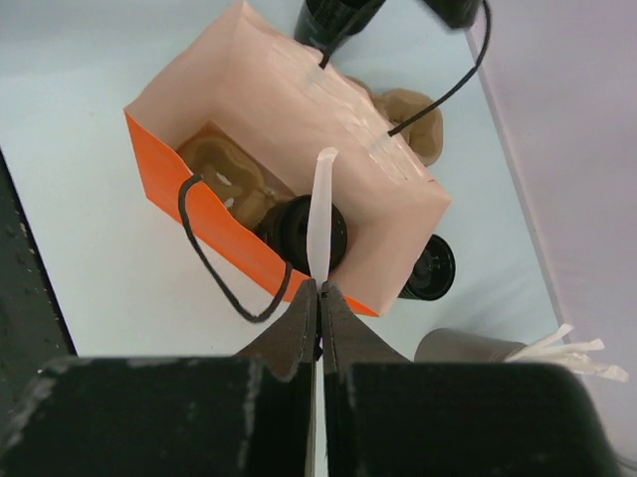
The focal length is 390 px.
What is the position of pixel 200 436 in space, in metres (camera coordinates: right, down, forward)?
(-0.010, 0.015, 0.031)

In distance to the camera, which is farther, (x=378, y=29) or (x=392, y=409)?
(x=378, y=29)

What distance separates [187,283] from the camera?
1.559 feet

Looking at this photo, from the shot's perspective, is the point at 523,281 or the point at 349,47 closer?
the point at 349,47

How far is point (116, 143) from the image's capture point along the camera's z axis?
18.06 inches

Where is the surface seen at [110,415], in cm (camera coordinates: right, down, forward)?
(-1.7, 1.4, 3.2)

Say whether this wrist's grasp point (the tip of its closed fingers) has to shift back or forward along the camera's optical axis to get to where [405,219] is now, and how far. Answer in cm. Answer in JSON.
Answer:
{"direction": "forward", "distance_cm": 18.9}

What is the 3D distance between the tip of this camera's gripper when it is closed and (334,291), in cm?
2.5

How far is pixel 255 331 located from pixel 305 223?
17.9 centimetres

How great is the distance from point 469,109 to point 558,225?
0.25 m

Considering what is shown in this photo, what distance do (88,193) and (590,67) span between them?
0.69 meters

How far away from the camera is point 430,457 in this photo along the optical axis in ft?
0.10

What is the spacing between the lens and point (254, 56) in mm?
296

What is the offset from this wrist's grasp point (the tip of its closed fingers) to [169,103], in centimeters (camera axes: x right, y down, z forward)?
(-11.5, -12.1, 14.4)

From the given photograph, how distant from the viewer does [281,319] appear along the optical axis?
9.9cm

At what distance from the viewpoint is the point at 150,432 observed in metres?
0.03

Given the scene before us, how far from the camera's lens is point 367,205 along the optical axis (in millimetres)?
394

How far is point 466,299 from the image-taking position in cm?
62.6

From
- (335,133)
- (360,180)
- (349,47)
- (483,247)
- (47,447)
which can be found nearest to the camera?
(47,447)

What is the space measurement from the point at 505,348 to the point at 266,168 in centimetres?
36.3

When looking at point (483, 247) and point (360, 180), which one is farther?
point (483, 247)

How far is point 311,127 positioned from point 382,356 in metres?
0.30

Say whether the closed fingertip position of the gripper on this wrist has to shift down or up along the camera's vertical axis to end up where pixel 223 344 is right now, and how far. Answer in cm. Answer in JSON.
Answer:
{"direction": "down", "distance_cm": 11.2}

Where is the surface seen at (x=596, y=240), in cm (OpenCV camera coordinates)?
(43.7, 0.0, 61.4)

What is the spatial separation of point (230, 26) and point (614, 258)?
2.096ft

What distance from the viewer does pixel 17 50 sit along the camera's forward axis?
1.411 ft

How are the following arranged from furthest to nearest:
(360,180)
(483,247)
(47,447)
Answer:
(483,247) → (360,180) → (47,447)
